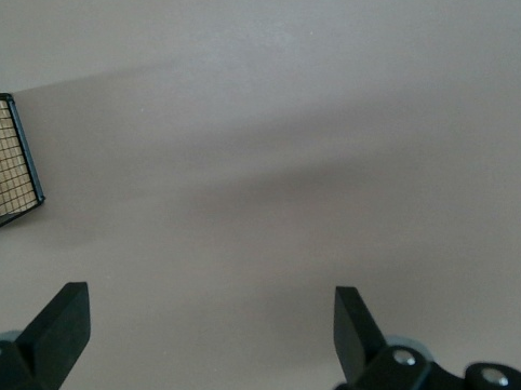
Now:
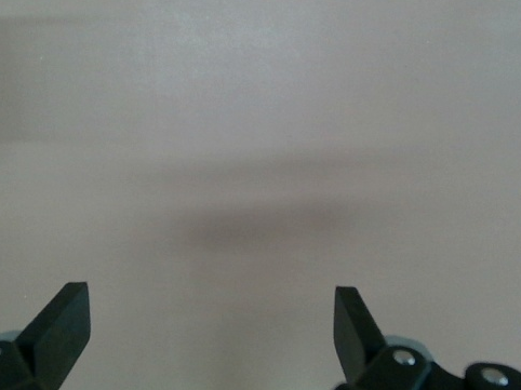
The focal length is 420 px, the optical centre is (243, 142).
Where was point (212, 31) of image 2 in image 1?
[318, 46]
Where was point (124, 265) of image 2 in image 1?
[264, 307]
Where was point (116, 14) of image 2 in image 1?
[211, 48]
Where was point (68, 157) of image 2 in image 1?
[187, 206]
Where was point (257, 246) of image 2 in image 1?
[403, 267]
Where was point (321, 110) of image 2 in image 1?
[453, 109]
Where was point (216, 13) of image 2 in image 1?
[319, 25]
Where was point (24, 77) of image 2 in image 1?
[128, 131]
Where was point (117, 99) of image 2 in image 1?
[228, 137]
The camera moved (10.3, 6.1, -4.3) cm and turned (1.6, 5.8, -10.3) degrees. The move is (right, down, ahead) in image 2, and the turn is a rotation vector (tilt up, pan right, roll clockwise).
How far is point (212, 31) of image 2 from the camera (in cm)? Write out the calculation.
In image 1: (318, 46)
Lens distortion: small
Corrected for the turn = (318, 46) rotated by (-1.6, -5.8, 10.3) degrees = (289, 70)
Shift in x = 289 - 212 = 77 px
Pixels from centre = 289 - 243 = 46 px
Depth = (focal length * move right - pixels from centre * move ahead) / shift = (420 * 10.3 - 46 * (-4.3)) / 77 = (4326 - (-197.8)) / 77 = 4523.8 / 77 = 58.8 cm
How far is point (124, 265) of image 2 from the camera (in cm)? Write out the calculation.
In image 1: (264, 307)
Lens distortion: small
Corrected for the turn = (264, 307) rotated by (-1.6, -5.8, 10.3) degrees = (190, 319)
Shift in x = 190 - 124 = 66 px
Pixels from centre = 190 - 243 = -53 px
Depth = (focal length * move right - pixels from centre * move ahead) / shift = (420 * 10.3 - (-53) * (-4.3)) / 66 = (4326 - 227.9) / 66 = 4098.1 / 66 = 62.1 cm
